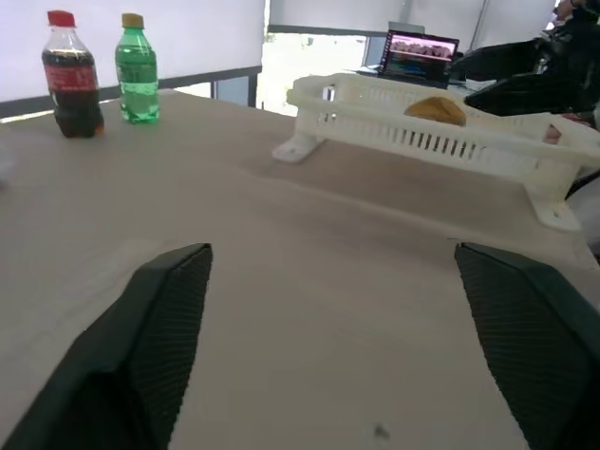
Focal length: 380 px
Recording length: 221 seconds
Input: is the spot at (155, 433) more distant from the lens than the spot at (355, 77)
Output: no
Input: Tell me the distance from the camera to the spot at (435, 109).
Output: 46.4 cm
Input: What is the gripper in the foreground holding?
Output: Nothing, its jaws are open and empty
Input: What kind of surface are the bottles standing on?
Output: A plain greyish-beige tabletop
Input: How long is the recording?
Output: 221 seconds
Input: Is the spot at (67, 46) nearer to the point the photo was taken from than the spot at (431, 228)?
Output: no
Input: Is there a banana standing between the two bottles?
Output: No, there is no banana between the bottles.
